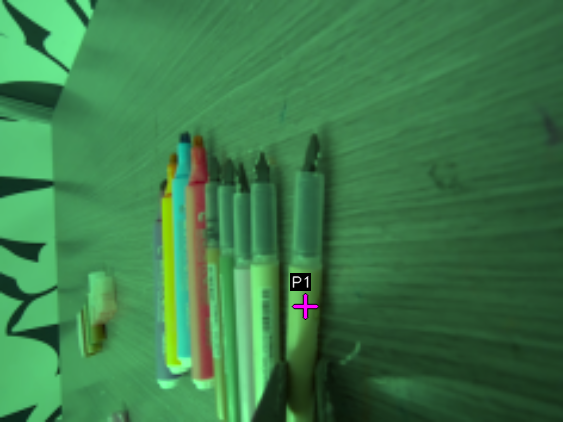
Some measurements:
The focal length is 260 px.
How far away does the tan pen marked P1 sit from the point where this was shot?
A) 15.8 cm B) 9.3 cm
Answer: B
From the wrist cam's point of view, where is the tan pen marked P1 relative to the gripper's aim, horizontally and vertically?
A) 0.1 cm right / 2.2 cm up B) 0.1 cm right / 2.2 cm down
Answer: A
